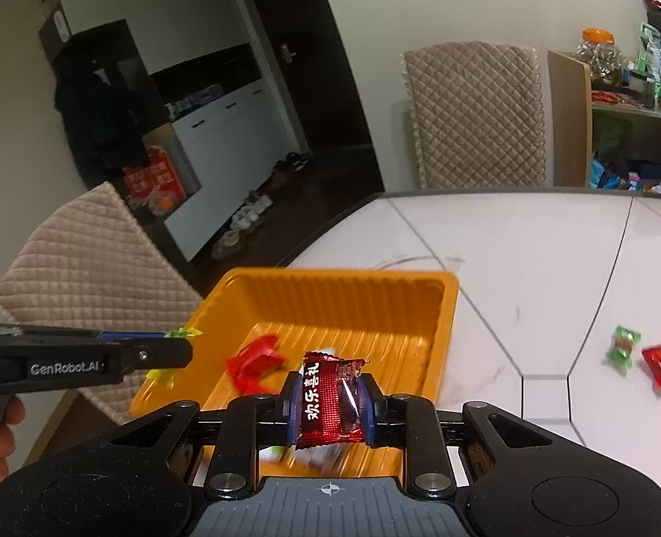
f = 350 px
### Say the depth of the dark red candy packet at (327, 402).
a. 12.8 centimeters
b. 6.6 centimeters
a.

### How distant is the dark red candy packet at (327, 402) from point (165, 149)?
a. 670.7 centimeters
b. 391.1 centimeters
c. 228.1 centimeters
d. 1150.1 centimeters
c.

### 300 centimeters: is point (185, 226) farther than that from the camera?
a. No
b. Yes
a.

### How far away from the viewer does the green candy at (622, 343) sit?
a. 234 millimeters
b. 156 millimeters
a.

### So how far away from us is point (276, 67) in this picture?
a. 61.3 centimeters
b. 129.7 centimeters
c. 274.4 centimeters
c.

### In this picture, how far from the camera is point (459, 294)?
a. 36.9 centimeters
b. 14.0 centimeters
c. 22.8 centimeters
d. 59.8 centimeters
a.

